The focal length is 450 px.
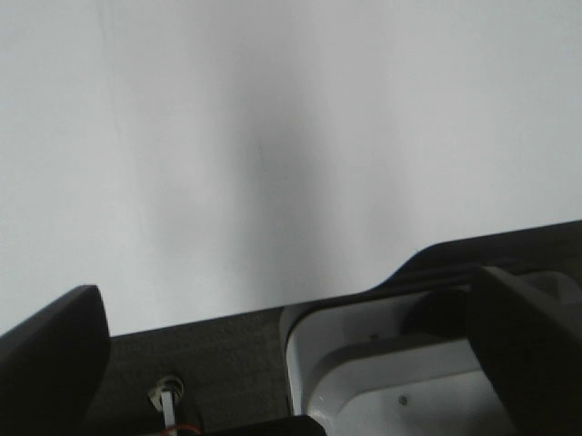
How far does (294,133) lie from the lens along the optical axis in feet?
0.964

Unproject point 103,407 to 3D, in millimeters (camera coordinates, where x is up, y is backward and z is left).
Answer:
(-512, -1108, 455)

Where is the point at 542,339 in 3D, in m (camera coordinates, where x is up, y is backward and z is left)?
(-0.028, -0.091, -0.051)

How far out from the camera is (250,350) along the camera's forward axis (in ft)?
3.720

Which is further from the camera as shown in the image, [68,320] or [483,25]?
[483,25]

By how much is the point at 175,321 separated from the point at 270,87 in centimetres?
16.3

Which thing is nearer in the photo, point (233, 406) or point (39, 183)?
point (39, 183)

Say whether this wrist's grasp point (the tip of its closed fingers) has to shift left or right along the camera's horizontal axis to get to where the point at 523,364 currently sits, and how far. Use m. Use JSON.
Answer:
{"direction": "right", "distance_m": 0.051}

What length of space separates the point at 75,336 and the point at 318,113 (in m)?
0.221

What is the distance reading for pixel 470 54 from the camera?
0.998ft

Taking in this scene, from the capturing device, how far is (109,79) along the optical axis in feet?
0.921

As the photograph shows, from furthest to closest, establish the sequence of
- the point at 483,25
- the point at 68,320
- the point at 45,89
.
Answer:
1. the point at 483,25
2. the point at 45,89
3. the point at 68,320

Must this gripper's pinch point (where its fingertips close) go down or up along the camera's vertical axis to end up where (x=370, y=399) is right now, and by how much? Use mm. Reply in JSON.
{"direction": "down", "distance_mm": 183}

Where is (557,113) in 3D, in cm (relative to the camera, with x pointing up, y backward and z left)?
(5.8, -31.2, -18.5)

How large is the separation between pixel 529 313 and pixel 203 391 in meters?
1.166

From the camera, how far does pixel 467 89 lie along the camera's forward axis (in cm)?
30.5

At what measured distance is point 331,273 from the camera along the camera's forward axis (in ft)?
0.979

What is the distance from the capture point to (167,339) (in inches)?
43.66

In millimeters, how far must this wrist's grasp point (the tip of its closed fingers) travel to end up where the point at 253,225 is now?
174

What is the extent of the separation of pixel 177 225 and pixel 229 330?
0.895 metres

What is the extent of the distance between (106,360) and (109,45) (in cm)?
21.9

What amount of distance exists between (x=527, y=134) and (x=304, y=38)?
16.6cm

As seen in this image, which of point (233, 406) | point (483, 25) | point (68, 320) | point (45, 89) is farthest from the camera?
point (233, 406)

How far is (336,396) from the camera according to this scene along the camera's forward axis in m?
0.487

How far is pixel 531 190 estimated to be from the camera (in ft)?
1.023

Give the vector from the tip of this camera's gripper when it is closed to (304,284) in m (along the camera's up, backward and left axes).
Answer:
(-0.026, -0.176, -0.010)
